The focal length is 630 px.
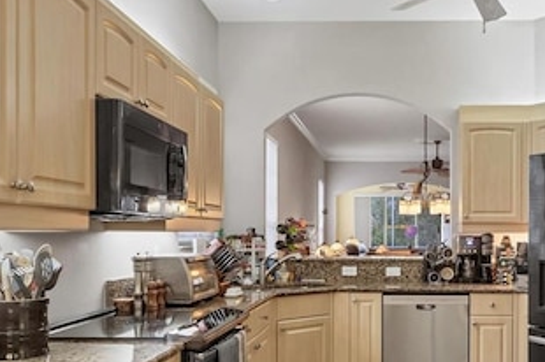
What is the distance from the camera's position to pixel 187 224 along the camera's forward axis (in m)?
3.62

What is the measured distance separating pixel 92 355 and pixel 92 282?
1.11m

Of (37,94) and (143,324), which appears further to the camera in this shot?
(143,324)

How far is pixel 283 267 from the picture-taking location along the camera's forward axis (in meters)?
4.83

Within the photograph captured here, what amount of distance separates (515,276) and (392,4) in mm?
2233

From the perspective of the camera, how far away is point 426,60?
5.00 meters

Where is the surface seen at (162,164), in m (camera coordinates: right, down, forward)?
(-0.48, -0.07, 2.97)

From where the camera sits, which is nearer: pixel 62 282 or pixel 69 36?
pixel 69 36

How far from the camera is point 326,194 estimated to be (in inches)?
478

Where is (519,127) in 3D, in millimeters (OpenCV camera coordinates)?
(1858, -409, 4567)

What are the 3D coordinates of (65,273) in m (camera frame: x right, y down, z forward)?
(-0.89, 0.41, 2.90)

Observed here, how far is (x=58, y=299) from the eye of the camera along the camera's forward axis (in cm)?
281

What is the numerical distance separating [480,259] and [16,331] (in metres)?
3.53

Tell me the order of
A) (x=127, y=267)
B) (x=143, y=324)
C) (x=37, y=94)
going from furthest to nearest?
(x=127, y=267)
(x=143, y=324)
(x=37, y=94)

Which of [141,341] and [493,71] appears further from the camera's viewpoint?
[493,71]

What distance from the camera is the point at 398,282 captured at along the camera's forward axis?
15.6 ft

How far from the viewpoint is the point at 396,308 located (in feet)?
14.4

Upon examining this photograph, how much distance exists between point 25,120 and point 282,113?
326cm

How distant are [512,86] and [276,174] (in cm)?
322

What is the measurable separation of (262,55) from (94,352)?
346 cm

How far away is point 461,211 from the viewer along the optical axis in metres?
4.62

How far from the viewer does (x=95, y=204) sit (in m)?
2.46

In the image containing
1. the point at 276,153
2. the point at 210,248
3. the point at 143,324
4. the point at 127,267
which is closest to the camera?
the point at 143,324
